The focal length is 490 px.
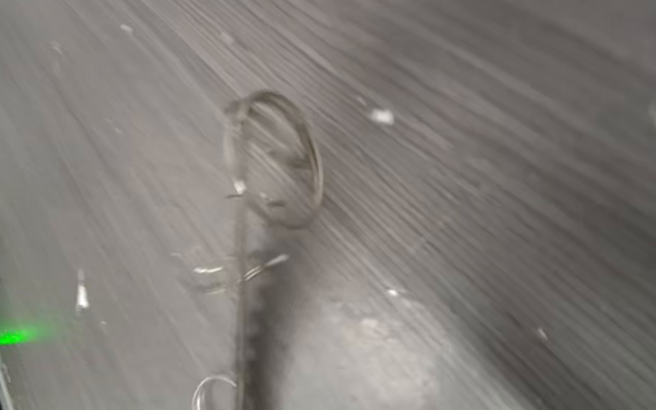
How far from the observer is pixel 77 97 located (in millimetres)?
234

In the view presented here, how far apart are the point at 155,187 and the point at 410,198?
0.365ft

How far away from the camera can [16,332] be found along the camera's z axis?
270 mm

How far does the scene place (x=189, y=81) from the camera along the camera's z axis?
18.8 centimetres

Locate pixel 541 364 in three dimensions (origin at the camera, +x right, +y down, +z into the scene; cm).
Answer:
(4.7, 3.4, 12.5)

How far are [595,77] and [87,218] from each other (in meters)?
0.21

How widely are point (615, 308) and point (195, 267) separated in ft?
0.43

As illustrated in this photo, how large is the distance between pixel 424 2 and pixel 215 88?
0.266ft

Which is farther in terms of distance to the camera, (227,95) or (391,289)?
(227,95)

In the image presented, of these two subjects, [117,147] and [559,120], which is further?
[117,147]

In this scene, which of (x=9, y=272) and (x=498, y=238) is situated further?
(x=9, y=272)

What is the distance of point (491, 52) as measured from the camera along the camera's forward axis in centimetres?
13.0

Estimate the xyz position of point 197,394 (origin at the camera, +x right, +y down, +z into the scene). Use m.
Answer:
(-0.051, 0.068, 0.185)

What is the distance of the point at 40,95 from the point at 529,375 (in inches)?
10.35

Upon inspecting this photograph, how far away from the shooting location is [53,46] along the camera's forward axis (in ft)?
0.81

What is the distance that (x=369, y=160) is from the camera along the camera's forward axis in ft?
0.48

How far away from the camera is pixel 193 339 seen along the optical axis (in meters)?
0.19

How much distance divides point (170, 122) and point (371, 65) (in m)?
0.09

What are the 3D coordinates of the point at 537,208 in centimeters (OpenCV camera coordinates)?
(4.6, 0.0, 12.5)

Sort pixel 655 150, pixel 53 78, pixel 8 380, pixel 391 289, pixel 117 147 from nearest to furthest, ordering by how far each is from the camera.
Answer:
pixel 655 150
pixel 391 289
pixel 117 147
pixel 53 78
pixel 8 380

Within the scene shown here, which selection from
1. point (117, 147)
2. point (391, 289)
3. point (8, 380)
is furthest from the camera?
point (8, 380)

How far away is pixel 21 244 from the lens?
26.6 cm

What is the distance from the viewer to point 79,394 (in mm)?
231
